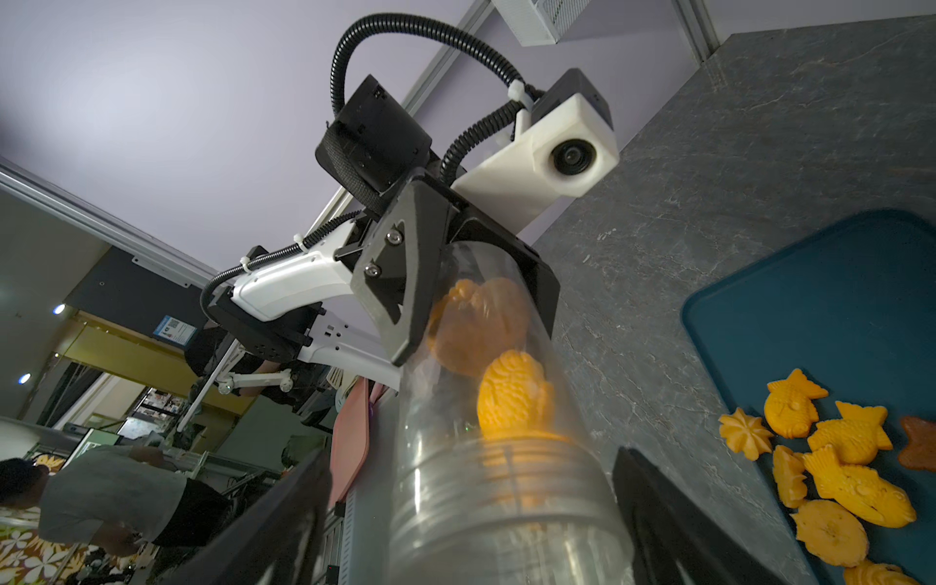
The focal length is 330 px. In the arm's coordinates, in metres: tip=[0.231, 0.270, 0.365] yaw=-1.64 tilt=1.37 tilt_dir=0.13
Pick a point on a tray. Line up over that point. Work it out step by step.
Tray: pixel (835, 314)
Spot straight below the gripper: (472, 471)
Error right in the picture ≈ 0.163 m
Error up in the picture ≈ 0.187 m
Picture right, in the arm's axes = (cos(yaw), sin(yaw)) = (cos(-1.64), sin(-1.64)) = (-0.069, -0.998)
Picture up, in the arm's axes = (-sin(yaw), cos(yaw)) = (0.998, -0.069)
Move = error right · picture right + error up · picture up = 0.163 · (-0.069, -0.998) + 0.187 · (0.998, -0.069) = (0.175, -0.176) m
New position = tip + move = (0.231, 0.270) + (0.175, -0.176) = (0.406, 0.094) m
Distance to move = √(0.175² + (-0.176)²) = 0.248 m
Already lined up (within 0.02 m)? 0.248 ≥ 0.02, so no
